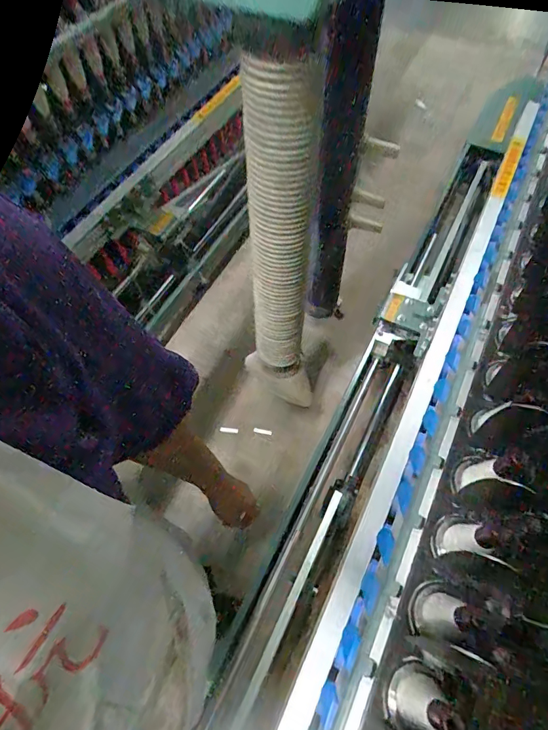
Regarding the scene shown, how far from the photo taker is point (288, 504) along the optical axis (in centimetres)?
141.6

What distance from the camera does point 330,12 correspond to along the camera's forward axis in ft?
1.426

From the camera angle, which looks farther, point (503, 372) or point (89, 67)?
point (89, 67)

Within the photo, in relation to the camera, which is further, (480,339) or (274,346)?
(274,346)

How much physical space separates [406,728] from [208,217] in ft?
6.475

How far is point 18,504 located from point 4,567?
0.026 metres

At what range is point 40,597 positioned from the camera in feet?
0.639

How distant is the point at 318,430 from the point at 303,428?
2.14 inches

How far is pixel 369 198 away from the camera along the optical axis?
111.6cm

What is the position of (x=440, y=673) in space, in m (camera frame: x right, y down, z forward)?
(0.146, 0.269, 0.375)

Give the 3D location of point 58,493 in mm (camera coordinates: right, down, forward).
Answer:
(-102, 61, 204)

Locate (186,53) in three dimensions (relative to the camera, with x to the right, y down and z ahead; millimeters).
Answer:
(-323, -1149, 1581)

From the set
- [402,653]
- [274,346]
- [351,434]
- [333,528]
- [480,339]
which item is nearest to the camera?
[402,653]

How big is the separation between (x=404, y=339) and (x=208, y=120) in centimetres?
132.3

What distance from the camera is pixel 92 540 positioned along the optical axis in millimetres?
223

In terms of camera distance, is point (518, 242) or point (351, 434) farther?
point (351, 434)

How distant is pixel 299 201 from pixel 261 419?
0.917 m

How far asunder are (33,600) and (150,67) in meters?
1.714

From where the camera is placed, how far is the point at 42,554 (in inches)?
7.64

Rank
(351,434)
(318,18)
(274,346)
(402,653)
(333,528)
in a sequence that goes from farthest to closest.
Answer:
(351,434)
(333,528)
(274,346)
(318,18)
(402,653)

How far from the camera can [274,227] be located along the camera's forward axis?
0.819 meters

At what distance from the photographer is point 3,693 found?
18.7 cm

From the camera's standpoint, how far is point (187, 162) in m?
1.927
